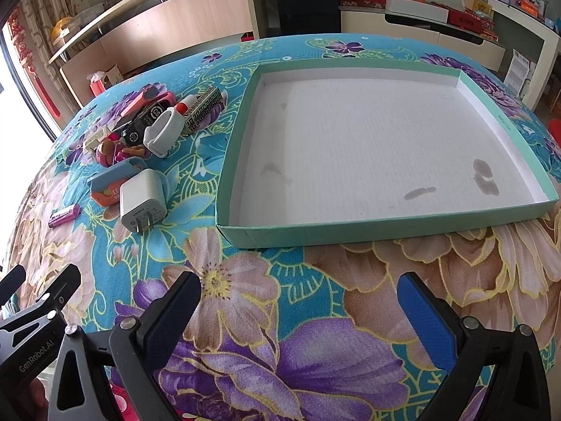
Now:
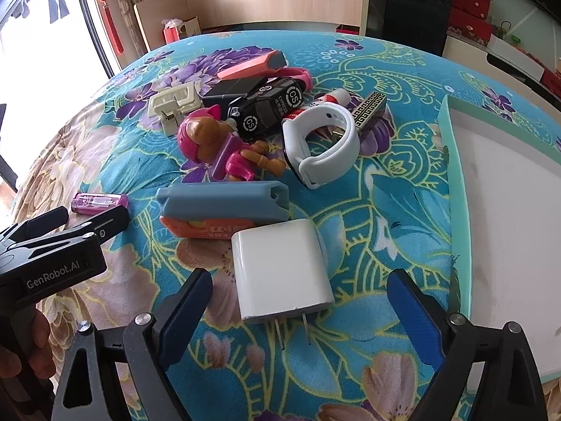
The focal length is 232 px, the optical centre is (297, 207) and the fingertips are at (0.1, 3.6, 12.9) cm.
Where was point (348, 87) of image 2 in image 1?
[201, 91]
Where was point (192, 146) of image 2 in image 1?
[103, 158]
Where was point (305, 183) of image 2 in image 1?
[158, 156]
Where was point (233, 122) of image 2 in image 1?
[122, 139]
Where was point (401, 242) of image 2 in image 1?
[210, 166]
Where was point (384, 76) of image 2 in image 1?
[231, 72]
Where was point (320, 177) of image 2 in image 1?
[161, 149]
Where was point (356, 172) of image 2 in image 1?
[191, 140]
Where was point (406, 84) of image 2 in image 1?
[247, 70]
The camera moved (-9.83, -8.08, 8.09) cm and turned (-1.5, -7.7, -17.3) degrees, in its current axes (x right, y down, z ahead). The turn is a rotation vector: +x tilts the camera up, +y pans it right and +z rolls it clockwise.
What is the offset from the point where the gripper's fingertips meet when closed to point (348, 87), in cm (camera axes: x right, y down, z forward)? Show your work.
Match in image 1: (201, 91)
Lens distortion: too large to triangulate
Depth by eye: about 21.9 cm
Right of the camera: about 5.4 cm
Down from the camera: about -12.7 cm
From the fingertips = (right, down, depth) - fingertips = (5.4, -12.7, 21.9) - (0.1, 3.6, 12.9) = (5.3, -16.3, 9.0) cm
Between the fingers? no
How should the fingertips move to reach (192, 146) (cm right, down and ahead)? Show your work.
Match in image 1: (103, 158)
Lens distortion: too large to triangulate
Depth by eye: about 13.0 cm
Right of the camera: about -6.5 cm
Down from the camera: about -3.7 cm
From the fingertips = (right, down, depth) - fingertips = (-6.5, -3.7, 13.0) - (0.1, 3.6, 12.9) = (-6.6, -7.3, 0.1) cm
Between the fingers? no
